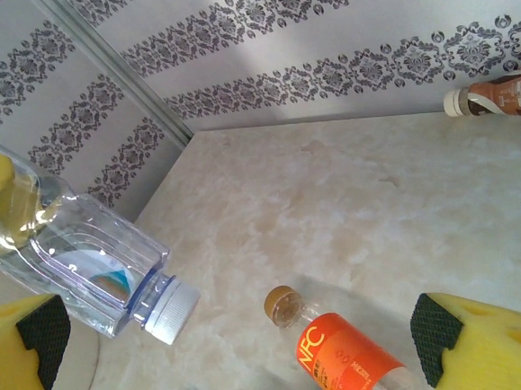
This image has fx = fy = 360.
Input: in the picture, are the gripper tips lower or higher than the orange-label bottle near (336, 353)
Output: higher
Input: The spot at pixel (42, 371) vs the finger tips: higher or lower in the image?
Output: lower
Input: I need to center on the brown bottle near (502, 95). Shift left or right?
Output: right
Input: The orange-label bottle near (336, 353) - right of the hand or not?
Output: yes
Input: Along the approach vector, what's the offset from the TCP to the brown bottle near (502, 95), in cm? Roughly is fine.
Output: 30 cm
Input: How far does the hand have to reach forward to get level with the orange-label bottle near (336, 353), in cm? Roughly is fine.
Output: 12 cm
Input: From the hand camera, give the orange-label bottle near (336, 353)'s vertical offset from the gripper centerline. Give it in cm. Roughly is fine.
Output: down by 18 cm
